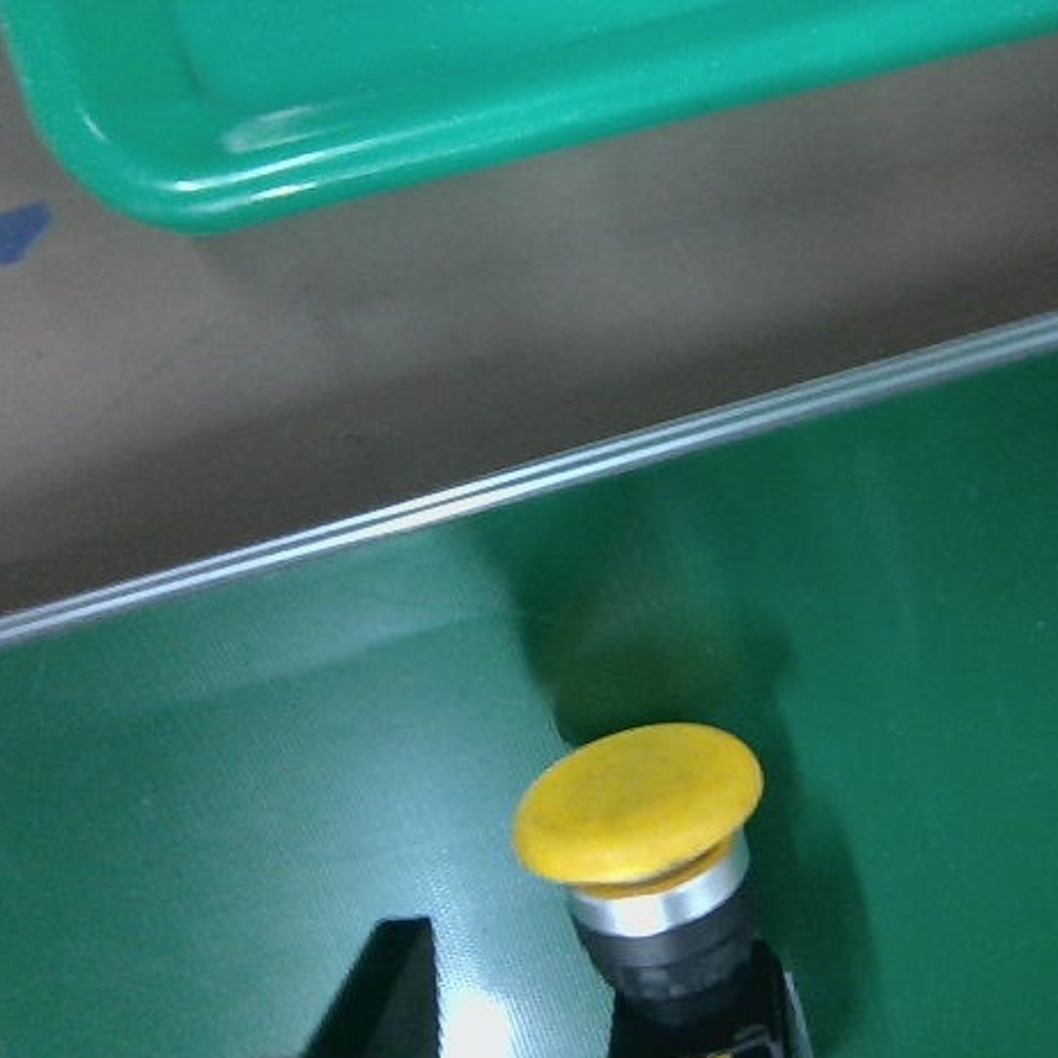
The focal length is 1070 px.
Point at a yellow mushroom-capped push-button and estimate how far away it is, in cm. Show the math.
Position in the image: (632, 808)
Edges: (514, 844), (761, 770)
Size in the image = √((761 − 514)² + (844 − 770)²) = 258 px
Actual size ≈ 4.1 cm
Depth = focal length × actual size ÷ size in the image = 1070 × 4.1 ÷ 258 = 17.0 cm
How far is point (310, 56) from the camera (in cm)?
21.0
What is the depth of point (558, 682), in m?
0.175
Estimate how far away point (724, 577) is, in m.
0.171
